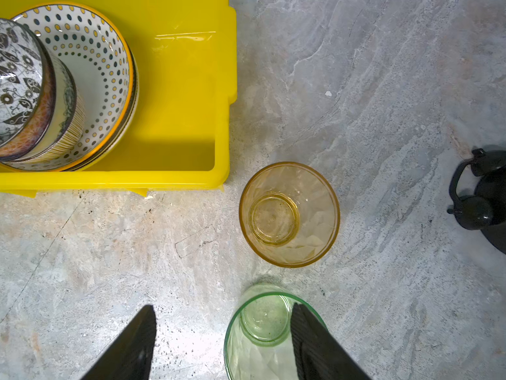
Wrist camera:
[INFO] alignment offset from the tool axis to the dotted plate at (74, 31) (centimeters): left by 19.0, then up by 13.3
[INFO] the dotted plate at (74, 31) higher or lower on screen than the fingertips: higher
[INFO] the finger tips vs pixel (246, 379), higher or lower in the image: higher
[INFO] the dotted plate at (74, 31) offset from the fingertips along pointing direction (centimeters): 28.3
